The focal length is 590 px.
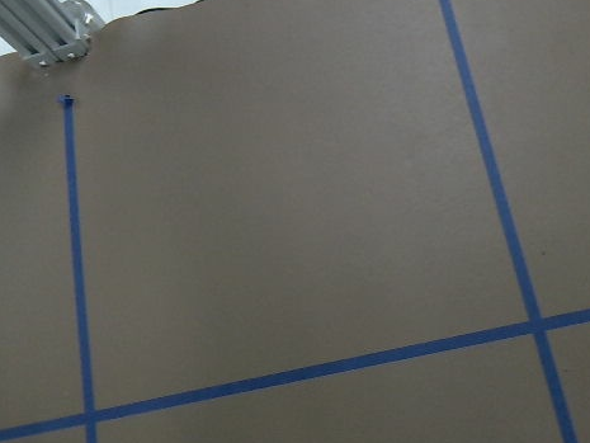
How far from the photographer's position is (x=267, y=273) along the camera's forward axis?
0.53 m

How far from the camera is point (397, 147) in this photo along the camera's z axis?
1.777ft

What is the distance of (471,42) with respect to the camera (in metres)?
0.56

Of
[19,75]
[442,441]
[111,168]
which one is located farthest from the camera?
[19,75]

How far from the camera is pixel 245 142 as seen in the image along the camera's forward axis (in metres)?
0.57

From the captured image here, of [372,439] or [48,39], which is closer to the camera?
[372,439]

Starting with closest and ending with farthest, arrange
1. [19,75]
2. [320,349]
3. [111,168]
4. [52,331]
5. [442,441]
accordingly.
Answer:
[442,441], [320,349], [52,331], [111,168], [19,75]

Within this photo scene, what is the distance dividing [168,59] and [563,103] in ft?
1.28

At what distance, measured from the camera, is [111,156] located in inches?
23.68

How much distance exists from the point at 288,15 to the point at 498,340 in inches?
14.82

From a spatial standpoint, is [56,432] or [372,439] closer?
[372,439]

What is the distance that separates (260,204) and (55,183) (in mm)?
221

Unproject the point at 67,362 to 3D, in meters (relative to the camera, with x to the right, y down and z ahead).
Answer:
(-0.212, 0.131, 0.548)

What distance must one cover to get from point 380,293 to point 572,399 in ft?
0.56

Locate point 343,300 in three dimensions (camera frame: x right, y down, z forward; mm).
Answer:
(42, 69, 511)

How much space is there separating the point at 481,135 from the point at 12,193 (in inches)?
18.58

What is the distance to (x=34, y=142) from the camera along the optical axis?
626mm

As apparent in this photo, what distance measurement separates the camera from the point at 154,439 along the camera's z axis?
20.10 inches

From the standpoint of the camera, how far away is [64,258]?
0.58 metres

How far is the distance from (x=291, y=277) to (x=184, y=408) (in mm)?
147

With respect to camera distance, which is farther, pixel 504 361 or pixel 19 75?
pixel 19 75

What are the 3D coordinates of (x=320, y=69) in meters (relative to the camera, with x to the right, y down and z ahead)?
(0.025, -0.150, 0.581)

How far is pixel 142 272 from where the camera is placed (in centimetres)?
55.8
